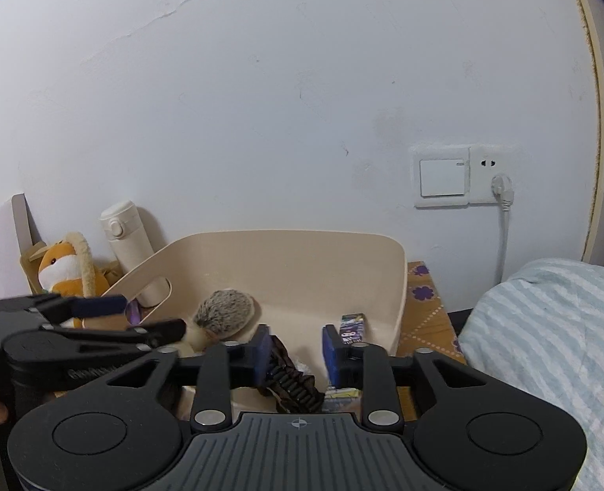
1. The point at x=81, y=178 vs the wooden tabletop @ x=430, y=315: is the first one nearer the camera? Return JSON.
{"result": false}
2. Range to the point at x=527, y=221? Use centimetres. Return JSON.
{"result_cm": 39.5}
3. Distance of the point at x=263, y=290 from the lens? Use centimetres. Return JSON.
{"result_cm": 38.6}
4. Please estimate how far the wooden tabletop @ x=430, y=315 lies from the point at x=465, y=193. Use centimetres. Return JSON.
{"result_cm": 19.6}
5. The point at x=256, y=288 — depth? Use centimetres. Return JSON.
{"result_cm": 38.9}
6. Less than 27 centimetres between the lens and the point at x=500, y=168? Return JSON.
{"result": false}
